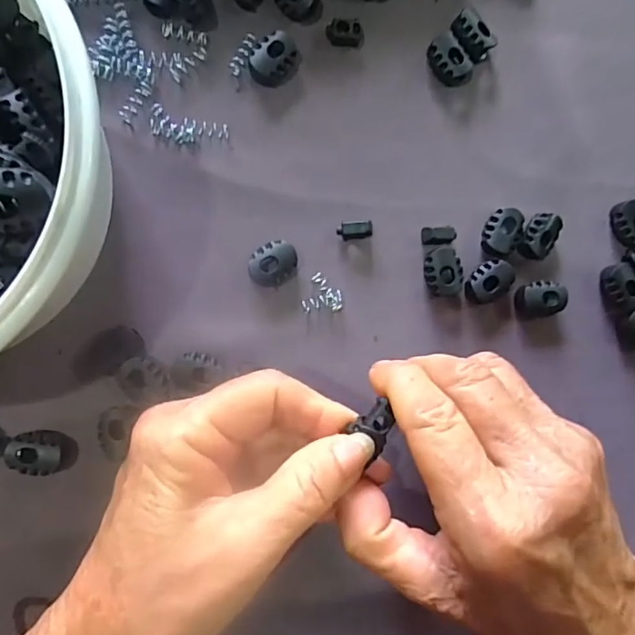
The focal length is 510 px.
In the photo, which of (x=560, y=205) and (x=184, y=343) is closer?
(x=184, y=343)

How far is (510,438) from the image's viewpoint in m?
0.17

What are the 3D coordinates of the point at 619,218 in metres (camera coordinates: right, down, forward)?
(0.145, -0.047, 0.245)

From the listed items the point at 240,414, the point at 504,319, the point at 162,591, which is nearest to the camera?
the point at 162,591

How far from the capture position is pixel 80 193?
0.15 metres

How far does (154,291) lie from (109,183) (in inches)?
1.86

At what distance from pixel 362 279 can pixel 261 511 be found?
0.12 meters

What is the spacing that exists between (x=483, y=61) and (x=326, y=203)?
10.4 cm

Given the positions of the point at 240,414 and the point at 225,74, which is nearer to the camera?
the point at 240,414

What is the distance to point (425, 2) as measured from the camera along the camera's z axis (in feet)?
0.78

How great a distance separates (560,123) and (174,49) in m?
0.18

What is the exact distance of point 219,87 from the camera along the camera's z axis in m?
0.23

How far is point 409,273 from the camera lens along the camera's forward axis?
0.777 feet

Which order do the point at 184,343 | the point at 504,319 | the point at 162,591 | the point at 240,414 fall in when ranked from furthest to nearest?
the point at 504,319, the point at 184,343, the point at 240,414, the point at 162,591

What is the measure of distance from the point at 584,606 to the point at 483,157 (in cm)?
18.7

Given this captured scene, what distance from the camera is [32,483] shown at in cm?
20.9

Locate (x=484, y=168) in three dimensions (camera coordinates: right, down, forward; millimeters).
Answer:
(80, -71, 245)

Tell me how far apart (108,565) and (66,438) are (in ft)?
0.26

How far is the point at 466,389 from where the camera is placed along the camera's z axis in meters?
0.17

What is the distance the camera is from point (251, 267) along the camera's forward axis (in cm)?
22.0

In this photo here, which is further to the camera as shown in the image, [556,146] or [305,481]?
[556,146]

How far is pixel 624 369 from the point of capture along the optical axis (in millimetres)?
252

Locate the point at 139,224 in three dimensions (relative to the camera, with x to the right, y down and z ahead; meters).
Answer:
(-0.076, -0.040, 0.218)
